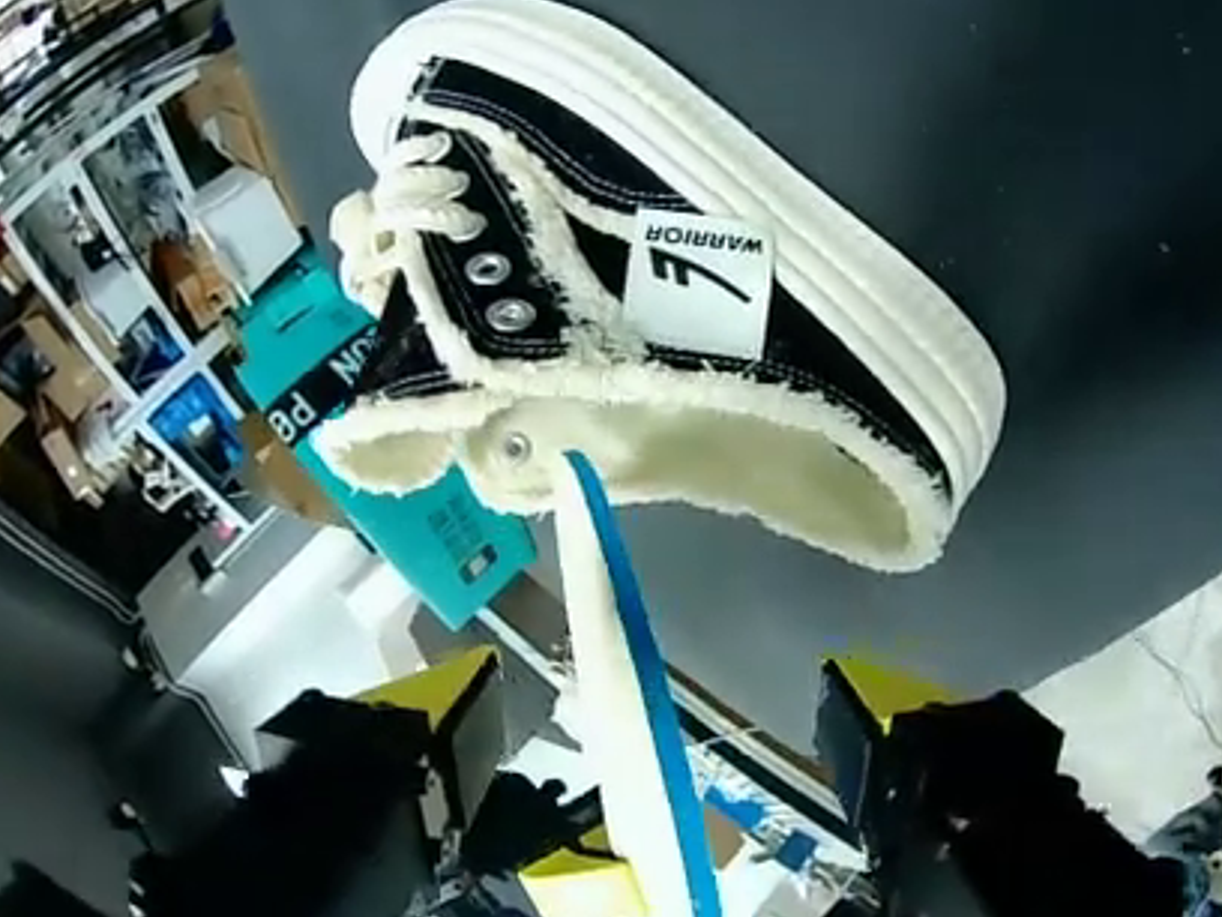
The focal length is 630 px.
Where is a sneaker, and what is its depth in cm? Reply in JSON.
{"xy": [597, 274], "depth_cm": 14.7}
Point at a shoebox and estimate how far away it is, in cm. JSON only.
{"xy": [450, 549], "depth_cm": 58.6}
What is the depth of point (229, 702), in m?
2.758
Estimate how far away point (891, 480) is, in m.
0.143
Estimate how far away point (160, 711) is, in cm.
250.4
